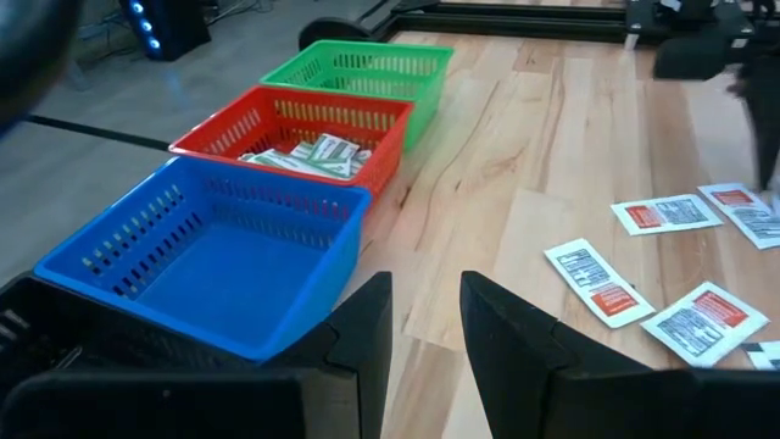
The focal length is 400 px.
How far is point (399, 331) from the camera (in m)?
0.227
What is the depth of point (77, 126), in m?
2.401
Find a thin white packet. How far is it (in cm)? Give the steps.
Pixel: (602, 288)
Opposite edges: (559, 246), (633, 320)
Apparent span = √((633 − 559)² + (320 − 246)²) = 105 px
Actual span ≈ 6.1 cm
Depth = focal length × actual span ÷ apparent span = 400 × 6.1 ÷ 105 = 23.2 cm
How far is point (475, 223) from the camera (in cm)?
28.4
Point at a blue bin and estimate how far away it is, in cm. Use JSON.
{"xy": [217, 254], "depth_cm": 27.8}
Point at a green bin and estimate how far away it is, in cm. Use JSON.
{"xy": [367, 68], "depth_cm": 41.8}
